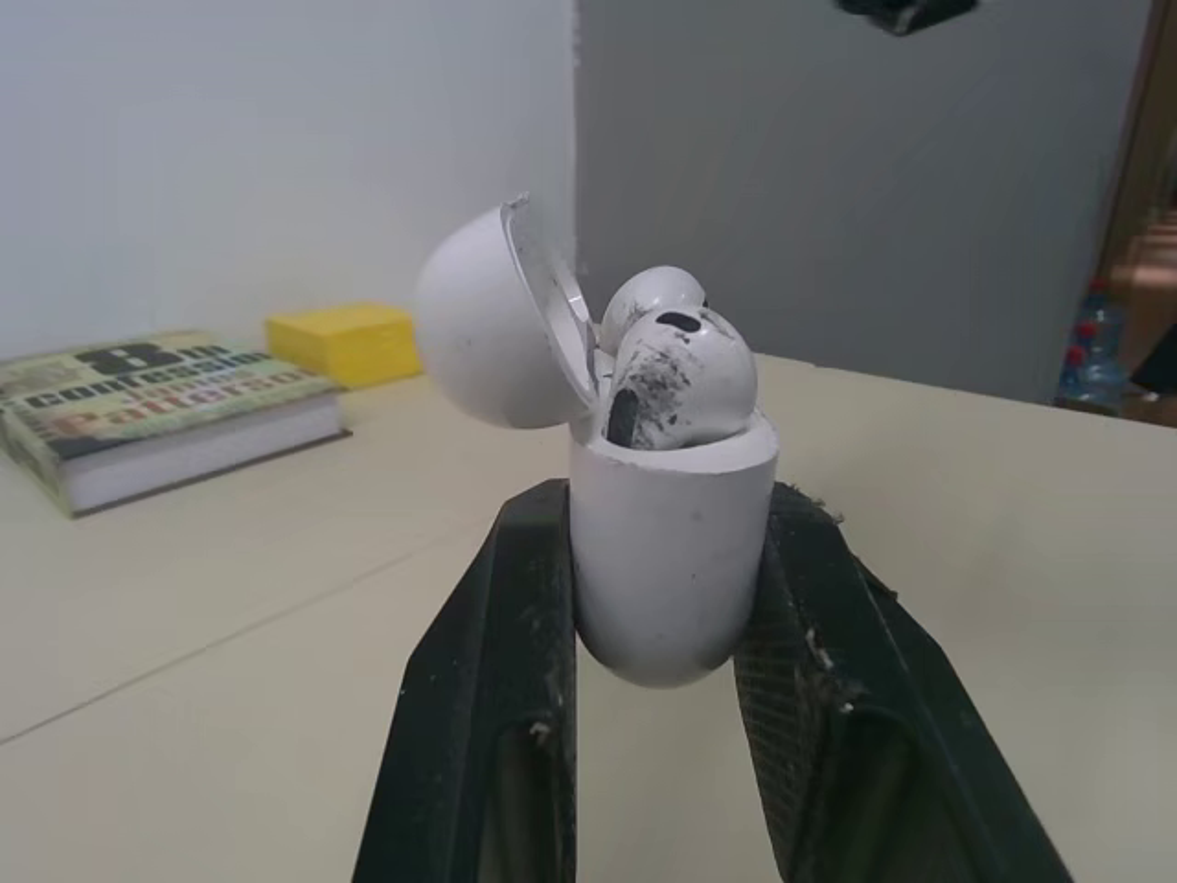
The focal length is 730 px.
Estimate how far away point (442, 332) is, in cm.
6.4
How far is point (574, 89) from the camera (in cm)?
82.7
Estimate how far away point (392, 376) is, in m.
0.577
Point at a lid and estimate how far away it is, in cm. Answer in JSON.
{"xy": [501, 313], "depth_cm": 6.1}
